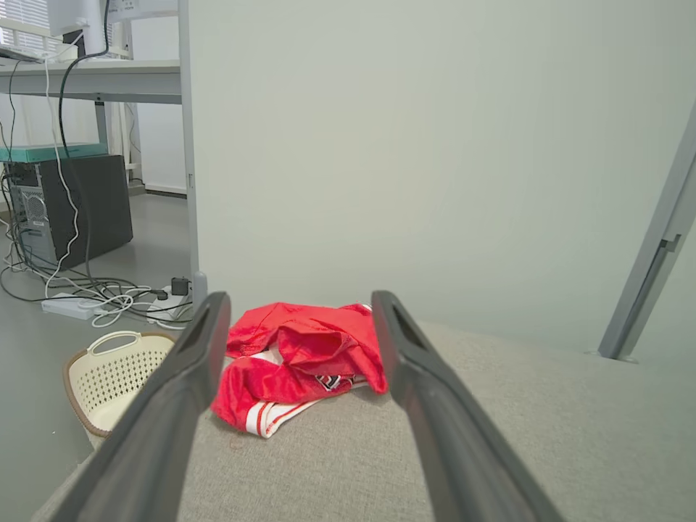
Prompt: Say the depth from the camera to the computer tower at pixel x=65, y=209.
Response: ~1408 mm.

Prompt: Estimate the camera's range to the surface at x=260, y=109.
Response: ~798 mm.

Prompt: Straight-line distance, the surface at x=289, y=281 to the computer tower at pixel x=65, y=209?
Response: ~1214 mm.

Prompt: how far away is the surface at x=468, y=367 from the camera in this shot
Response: ~438 mm.

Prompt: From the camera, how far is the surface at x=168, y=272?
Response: ~1587 mm.

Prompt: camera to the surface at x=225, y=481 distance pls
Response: ~259 mm.

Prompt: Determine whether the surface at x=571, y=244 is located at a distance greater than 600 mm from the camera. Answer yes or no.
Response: Yes.

